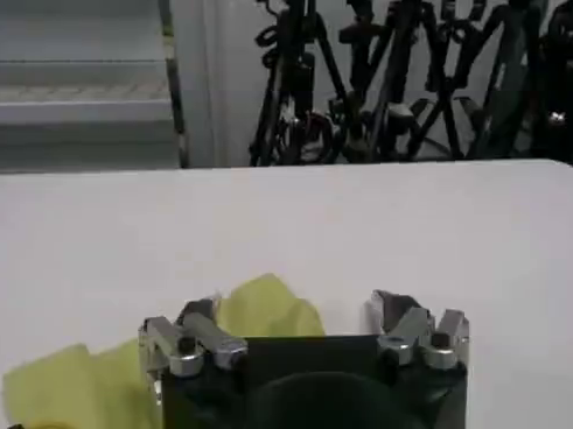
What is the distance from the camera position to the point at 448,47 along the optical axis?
106.6 centimetres

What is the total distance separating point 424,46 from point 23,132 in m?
1.156

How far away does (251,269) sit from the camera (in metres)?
0.248

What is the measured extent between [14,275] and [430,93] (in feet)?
3.617

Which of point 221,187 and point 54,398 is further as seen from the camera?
point 221,187

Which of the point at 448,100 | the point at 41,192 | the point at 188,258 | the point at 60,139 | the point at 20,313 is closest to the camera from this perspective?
the point at 20,313

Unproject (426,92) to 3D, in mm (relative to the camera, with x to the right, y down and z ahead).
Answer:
(398, -345, 1094)

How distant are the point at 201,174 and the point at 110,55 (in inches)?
36.10

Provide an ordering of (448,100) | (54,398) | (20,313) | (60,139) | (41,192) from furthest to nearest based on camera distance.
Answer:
1. (60,139)
2. (448,100)
3. (41,192)
4. (20,313)
5. (54,398)

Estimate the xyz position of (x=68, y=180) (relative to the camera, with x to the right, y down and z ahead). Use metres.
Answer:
(-0.199, -0.031, 0.355)

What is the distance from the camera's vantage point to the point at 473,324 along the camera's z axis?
210 mm

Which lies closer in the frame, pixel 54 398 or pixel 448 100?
pixel 54 398

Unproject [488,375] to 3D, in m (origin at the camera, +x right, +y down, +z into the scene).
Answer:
(0.097, 0.077, 0.181)

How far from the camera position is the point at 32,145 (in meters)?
1.153

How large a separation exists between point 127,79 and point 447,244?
0.889 metres

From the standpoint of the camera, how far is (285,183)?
0.353 meters

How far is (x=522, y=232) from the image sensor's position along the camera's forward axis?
0.943 ft

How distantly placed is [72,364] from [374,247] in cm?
19.1

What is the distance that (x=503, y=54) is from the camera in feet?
3.038

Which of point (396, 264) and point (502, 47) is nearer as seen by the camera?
point (396, 264)

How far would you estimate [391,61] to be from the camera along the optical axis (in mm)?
911

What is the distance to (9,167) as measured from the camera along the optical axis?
3.850ft

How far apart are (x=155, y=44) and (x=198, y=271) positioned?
102.0cm
